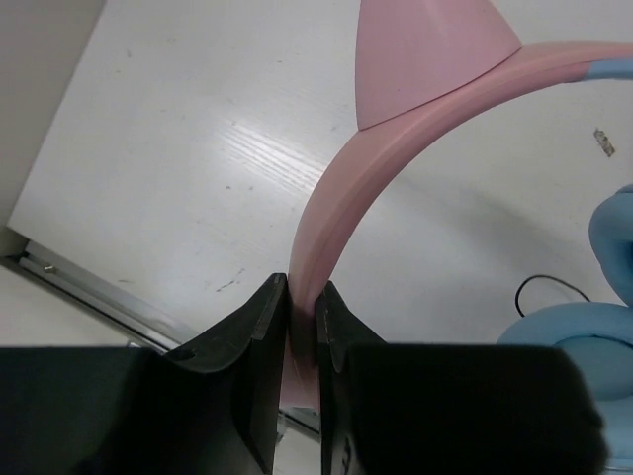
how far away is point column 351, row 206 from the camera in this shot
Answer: 11.0 cm
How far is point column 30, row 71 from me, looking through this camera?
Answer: 38.7 cm
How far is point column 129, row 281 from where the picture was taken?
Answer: 43.7 cm
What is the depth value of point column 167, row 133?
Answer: 42.4 cm
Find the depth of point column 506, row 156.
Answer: 40.0 cm
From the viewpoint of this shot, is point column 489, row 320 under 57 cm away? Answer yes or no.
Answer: yes
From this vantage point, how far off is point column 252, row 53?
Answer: 41.2 cm
